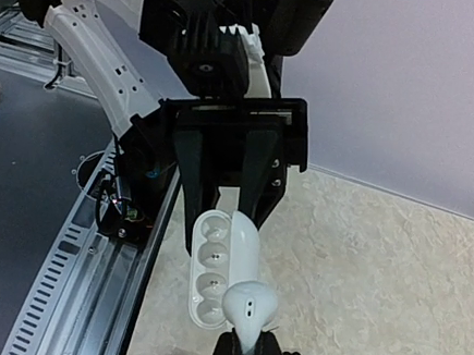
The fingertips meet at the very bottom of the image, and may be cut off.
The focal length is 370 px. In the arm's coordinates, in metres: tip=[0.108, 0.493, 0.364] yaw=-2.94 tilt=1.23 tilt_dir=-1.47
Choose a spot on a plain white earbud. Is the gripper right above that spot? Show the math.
Plain white earbud: pixel (248, 304)
Going straight down, the gripper lands at: (247, 347)
Error right in the image: about -0.003 m
Error up in the image: about 0.008 m
Image right, in the arm's axes = (cos(yaw), sin(yaw)) = (cos(-2.94), sin(-2.94)) = (-0.980, -0.200)
Image up, in the arm's axes = (-sin(yaw), cos(yaw)) = (0.200, -0.980)
Move = error right * image right + error up * image up = -0.003 * (-0.980, -0.200) + 0.008 * (0.200, -0.980) = (0.005, -0.007) m
Target = tip + move = (0.108, 0.493) + (0.005, -0.007) = (0.113, 0.486) m
Distance to move = sqrt(0.005^2 + (-0.007)^2) = 0.009 m
Lined up (within 0.02 m)? 0.009 < 0.02, so yes
